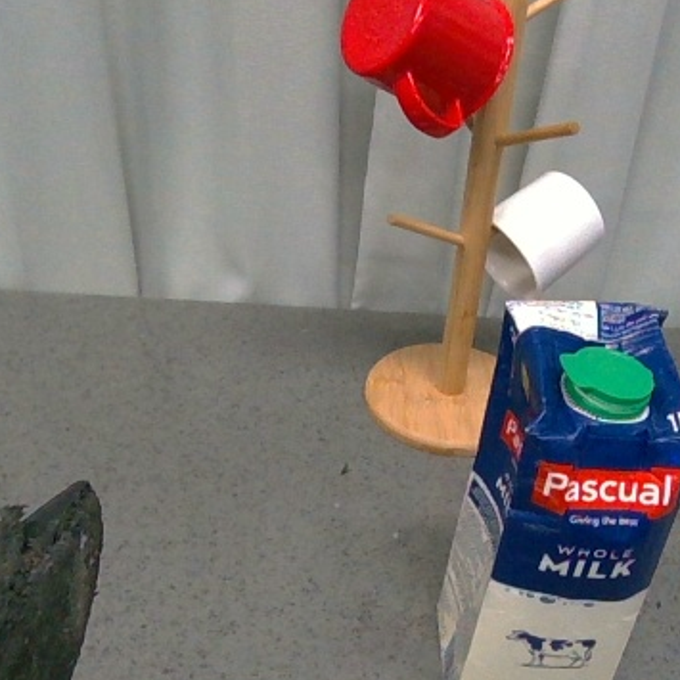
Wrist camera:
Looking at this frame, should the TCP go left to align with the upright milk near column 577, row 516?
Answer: No.
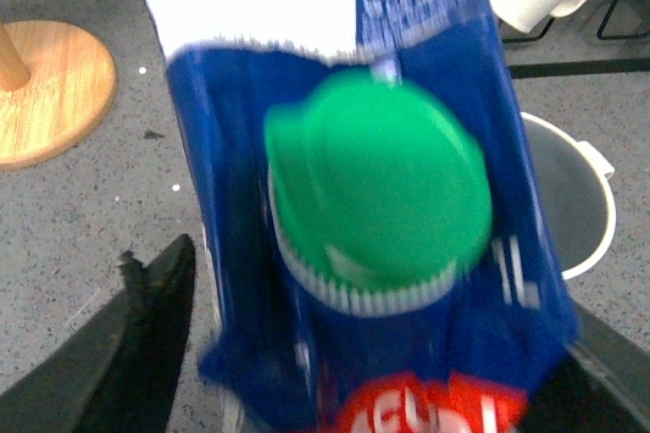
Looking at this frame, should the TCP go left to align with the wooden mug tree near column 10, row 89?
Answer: Yes.
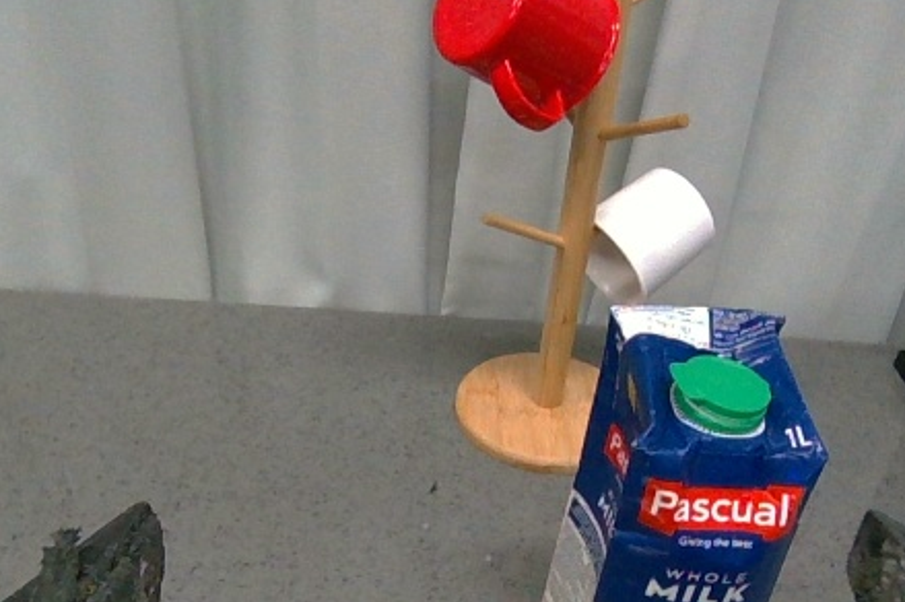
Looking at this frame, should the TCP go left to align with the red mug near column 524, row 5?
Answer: No.
